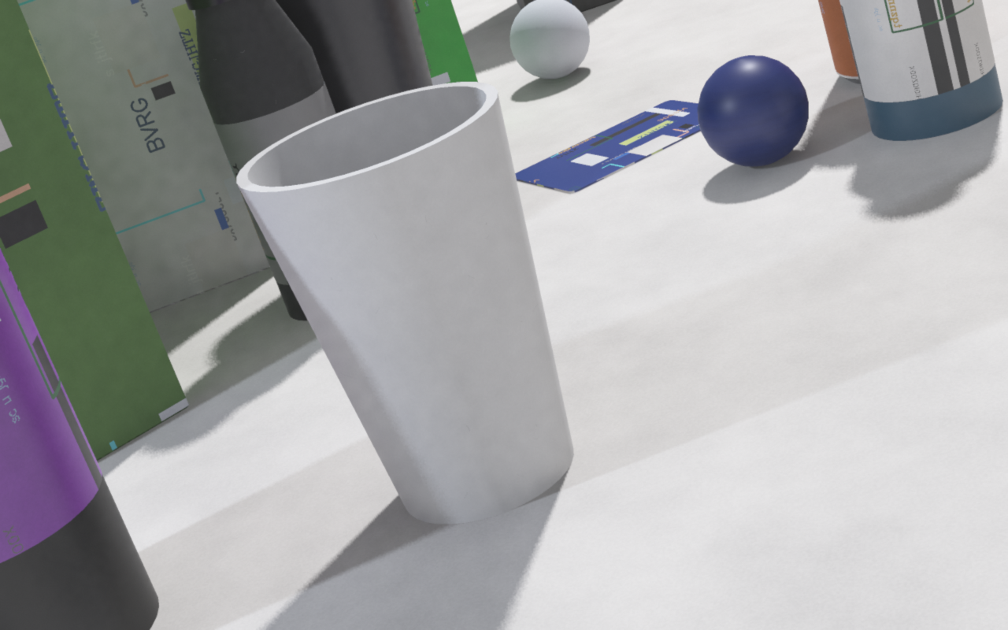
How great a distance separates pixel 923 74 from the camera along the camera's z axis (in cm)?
58.9

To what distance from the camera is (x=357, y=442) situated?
0.512 meters

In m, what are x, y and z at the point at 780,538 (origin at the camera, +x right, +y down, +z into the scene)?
(0.064, 0.051, 0.388)

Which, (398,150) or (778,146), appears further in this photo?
(778,146)

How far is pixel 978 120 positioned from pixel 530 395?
0.806 feet

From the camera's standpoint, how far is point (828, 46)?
0.746m

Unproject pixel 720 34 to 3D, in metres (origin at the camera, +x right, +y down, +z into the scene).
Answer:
(0.106, -0.137, 0.824)

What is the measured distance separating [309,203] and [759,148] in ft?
0.826

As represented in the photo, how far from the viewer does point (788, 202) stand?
58.4 centimetres

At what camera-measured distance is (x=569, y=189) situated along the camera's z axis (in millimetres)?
671

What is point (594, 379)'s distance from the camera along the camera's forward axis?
50.0cm

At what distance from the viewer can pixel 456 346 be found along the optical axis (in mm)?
419

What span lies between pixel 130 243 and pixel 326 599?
0.297m

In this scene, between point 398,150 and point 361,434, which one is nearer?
point 398,150

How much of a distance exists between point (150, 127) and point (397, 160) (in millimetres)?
304

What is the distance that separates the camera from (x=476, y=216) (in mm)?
411

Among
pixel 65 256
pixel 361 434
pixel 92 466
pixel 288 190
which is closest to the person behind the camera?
pixel 288 190

